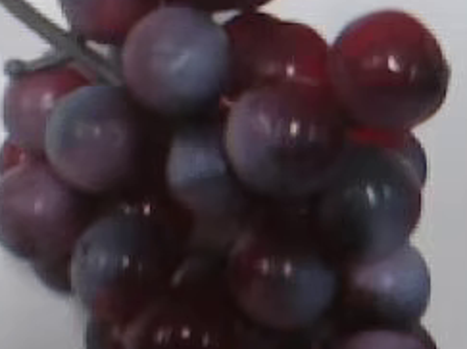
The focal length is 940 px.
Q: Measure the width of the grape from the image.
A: Looks like 1.7 cm.
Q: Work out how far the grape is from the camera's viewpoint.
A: Estimated at 15.2 cm.
